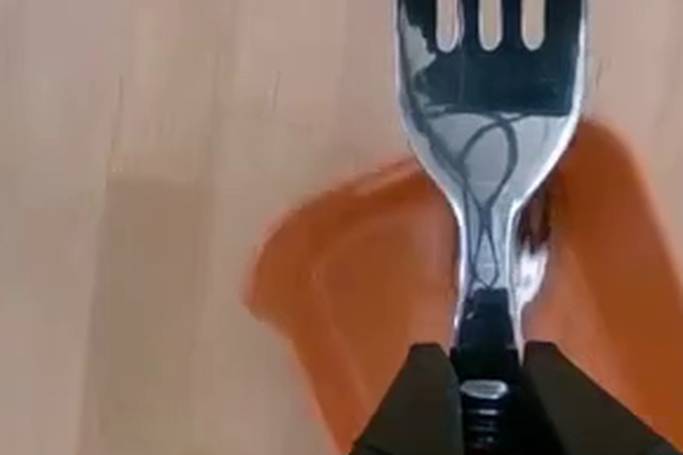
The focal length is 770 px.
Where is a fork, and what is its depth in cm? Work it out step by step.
Position in the image: (488, 97)
Edge pixels: (403, 124), (575, 124)
Size in pixels = 575 - 403 = 172 px
Physical size ≈ 2.4 cm
Depth = focal length · physical size / size in pixels = 770 · 2.4 / 172 = 10.7 cm
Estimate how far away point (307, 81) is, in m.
0.335
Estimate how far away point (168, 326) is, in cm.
33.8
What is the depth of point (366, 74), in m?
0.337
